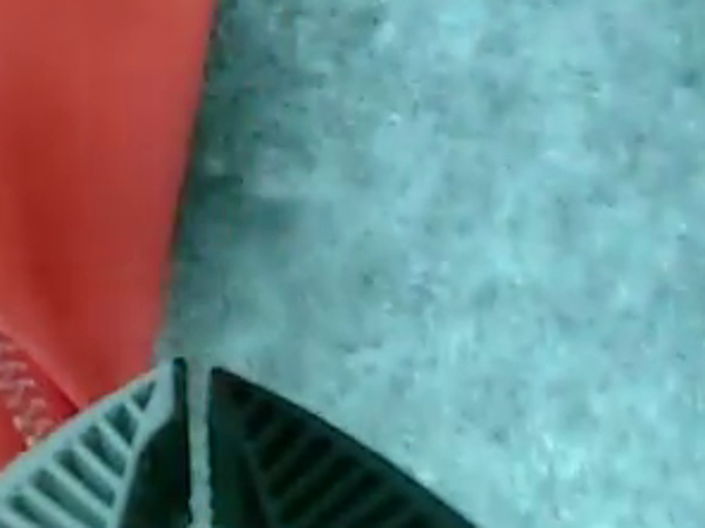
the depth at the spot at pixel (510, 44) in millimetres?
158mm.
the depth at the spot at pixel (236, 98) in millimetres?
161mm.
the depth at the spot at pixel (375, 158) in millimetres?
162mm.
